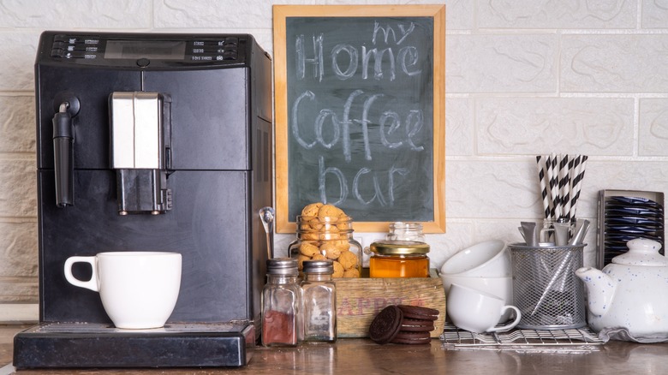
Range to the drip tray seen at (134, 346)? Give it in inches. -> 39.2 in
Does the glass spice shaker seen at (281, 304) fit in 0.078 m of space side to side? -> yes
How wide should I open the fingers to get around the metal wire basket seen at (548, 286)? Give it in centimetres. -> 9.0 cm
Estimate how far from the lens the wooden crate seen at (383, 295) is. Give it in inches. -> 44.8 in
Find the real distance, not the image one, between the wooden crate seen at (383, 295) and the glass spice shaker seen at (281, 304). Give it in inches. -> 4.4 in
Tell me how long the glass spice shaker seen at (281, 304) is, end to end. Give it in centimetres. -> 8.8 cm
